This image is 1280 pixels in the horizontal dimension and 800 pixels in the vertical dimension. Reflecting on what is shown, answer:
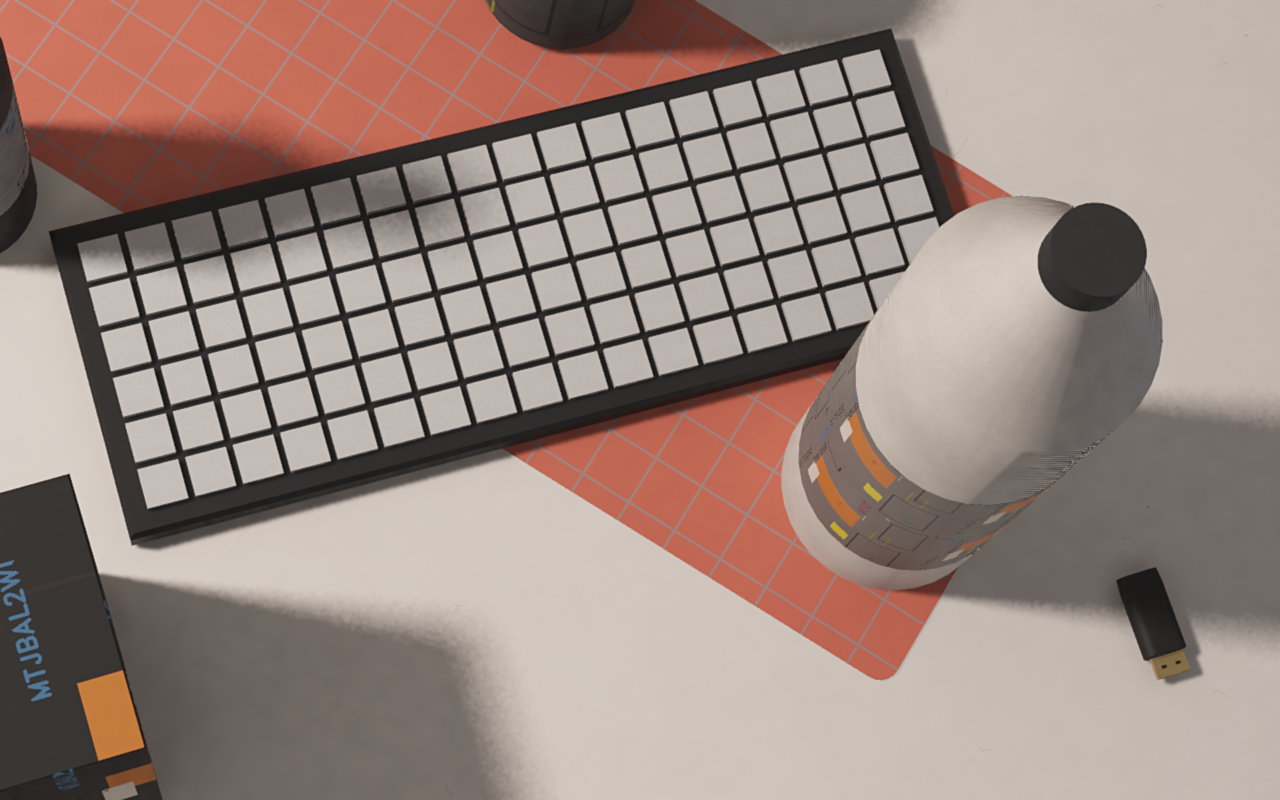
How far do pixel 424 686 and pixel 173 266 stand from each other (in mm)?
194

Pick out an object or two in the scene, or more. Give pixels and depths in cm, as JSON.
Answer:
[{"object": "plug", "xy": [1154, 622], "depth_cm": 115.7}]

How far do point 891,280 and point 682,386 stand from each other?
0.098m

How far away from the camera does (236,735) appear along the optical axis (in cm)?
111.1

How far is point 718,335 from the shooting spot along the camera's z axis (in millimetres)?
1158

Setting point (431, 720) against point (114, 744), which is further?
point (431, 720)

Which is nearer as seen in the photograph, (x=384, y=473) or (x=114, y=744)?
(x=114, y=744)

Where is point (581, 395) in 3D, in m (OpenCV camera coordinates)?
(-0.023, -0.002, 1.145)

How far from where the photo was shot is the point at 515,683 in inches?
44.46

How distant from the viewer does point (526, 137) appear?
117.0 centimetres

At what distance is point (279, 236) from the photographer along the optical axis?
3.771ft

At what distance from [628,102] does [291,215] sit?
14.7 cm

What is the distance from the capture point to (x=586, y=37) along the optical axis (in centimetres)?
118.6

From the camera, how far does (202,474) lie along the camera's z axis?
1.118 m

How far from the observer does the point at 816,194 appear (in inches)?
46.45

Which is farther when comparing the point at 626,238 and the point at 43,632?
the point at 626,238

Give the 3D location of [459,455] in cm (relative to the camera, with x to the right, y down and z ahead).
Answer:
(-7.2, 2.2, 114.0)

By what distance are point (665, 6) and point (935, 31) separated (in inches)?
4.57
